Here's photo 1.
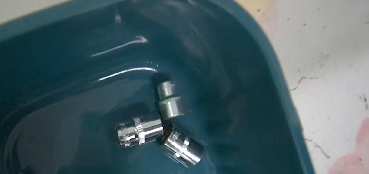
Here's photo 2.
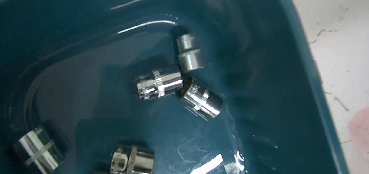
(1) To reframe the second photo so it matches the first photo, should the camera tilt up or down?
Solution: up
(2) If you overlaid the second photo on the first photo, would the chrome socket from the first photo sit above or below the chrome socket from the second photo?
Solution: below
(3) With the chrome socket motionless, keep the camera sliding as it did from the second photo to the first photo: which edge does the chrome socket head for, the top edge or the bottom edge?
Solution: the bottom edge
